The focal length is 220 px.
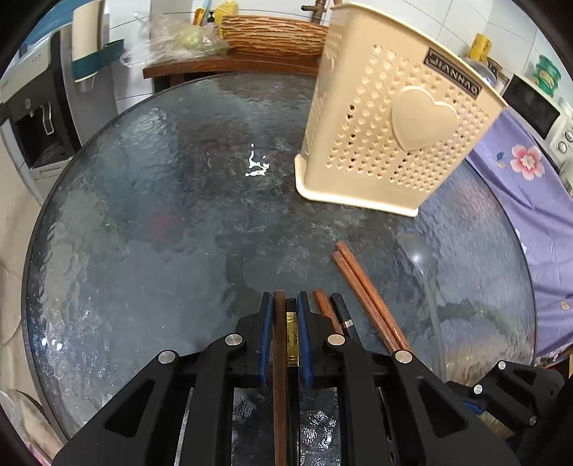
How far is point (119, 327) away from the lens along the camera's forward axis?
0.338 feet

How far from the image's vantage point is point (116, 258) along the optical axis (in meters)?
0.127

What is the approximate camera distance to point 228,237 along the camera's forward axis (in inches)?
6.06

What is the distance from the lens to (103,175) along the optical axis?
0.537ft

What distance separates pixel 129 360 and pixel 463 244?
340 millimetres

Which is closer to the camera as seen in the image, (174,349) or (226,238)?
(174,349)

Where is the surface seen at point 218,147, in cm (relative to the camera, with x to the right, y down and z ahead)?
(-7.1, -9.8, 20.8)

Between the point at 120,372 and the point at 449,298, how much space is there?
26.8 centimetres

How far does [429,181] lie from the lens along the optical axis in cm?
16.0

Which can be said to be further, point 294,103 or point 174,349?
point 294,103

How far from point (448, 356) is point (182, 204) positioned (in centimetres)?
25.7

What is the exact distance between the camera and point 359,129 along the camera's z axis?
0.127 m

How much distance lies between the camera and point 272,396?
10.3cm

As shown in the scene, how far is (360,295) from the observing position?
14.2cm

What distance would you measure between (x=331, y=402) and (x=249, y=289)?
0.090 m

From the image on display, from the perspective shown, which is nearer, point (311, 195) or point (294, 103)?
point (311, 195)

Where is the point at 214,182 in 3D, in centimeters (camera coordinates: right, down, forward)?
(-6.3, -5.1, 18.0)
